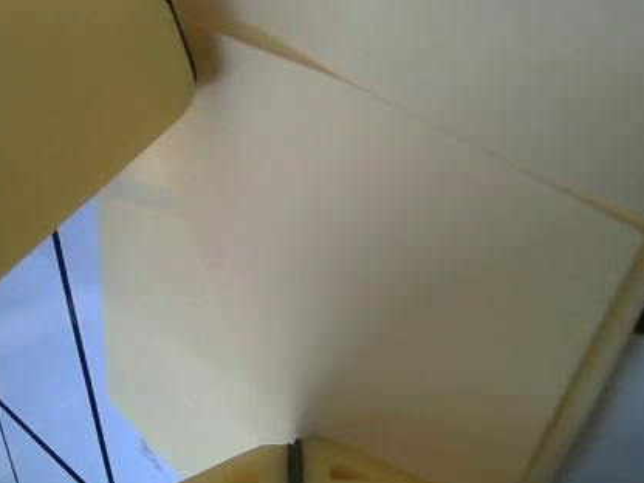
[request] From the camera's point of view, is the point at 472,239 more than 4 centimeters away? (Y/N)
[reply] Y
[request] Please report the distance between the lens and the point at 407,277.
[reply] The depth is 7.0 centimeters.
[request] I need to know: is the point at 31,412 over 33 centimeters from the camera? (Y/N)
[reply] N
